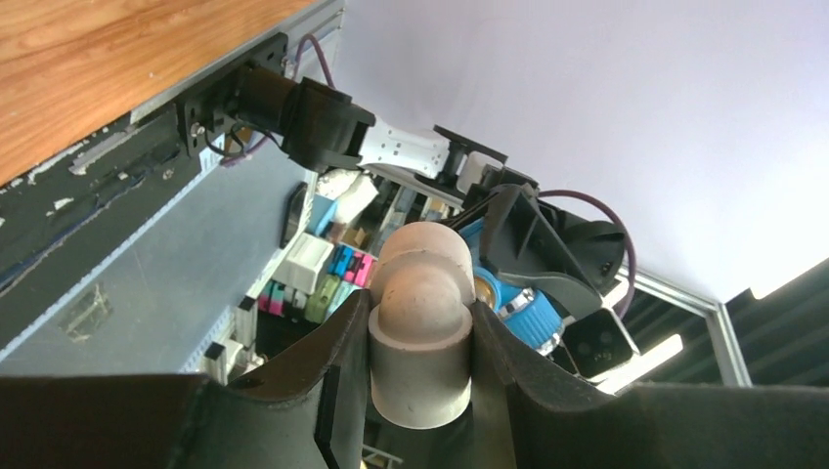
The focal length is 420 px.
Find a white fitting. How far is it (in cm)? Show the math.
Pixel: (421, 288)
Edges: (418, 428), (424, 222)
Size in pixels = √((424 − 418)² + (428 − 222)²) = 206 px
True size ≈ 6.6 cm
Distance = focal length × true size / size in pixels = 420 × 6.6 / 206 = 13.5 cm
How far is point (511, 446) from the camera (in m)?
0.07
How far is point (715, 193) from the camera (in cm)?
73.4
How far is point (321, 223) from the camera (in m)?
4.01
